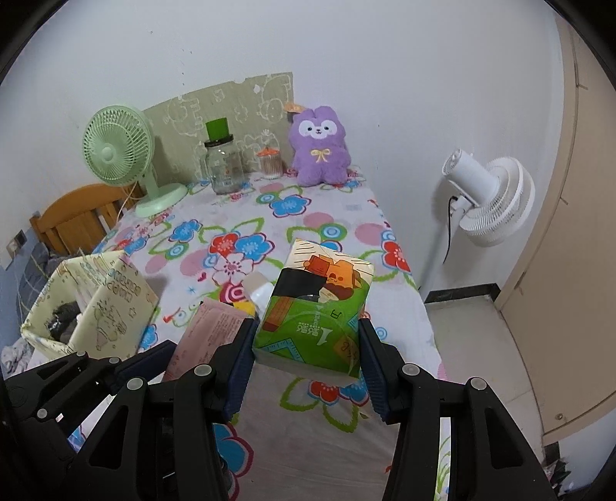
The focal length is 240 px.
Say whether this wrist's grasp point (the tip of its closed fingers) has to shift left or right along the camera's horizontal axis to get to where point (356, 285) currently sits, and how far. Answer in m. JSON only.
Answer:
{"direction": "right", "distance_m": 0.026}

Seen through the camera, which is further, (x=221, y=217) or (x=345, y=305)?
(x=221, y=217)

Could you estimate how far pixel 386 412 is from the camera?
64mm

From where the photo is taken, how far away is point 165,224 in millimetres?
480

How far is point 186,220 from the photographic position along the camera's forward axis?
1.558 ft

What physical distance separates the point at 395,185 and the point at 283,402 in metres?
0.693

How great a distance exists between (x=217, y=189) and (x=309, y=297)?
520 millimetres

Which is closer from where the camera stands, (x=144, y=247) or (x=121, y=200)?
(x=144, y=247)

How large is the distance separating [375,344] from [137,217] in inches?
27.08

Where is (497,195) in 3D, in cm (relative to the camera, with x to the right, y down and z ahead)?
(50.2, -17.8, 45.3)

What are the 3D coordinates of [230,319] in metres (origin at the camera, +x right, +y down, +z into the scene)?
(-0.050, 0.037, 0.149)

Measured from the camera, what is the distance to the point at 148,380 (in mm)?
108

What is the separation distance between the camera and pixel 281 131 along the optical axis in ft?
1.911

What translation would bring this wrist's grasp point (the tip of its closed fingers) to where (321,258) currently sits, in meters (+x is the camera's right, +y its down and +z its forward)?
(0.008, -0.039, 0.005)

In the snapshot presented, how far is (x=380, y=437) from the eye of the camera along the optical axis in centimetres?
16.2

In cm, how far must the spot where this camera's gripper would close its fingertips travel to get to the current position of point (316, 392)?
11.4

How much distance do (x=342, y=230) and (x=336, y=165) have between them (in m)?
0.205

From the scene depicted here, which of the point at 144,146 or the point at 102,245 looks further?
the point at 102,245

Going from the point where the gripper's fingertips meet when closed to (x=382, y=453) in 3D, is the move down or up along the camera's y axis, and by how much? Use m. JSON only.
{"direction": "down", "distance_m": 0.129}

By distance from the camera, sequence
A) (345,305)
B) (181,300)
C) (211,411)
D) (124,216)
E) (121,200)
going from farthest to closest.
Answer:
(121,200) → (124,216) → (181,300) → (345,305) → (211,411)

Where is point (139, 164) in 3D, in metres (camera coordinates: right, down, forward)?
(-0.392, -0.234, 0.422)

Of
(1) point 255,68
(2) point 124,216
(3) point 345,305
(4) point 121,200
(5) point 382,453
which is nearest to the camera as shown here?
(3) point 345,305

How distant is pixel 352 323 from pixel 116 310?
0.877 feet

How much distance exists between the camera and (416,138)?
0.580 meters

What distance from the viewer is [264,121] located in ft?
1.839

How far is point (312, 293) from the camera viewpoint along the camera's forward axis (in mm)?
117

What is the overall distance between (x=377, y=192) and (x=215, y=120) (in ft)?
1.700
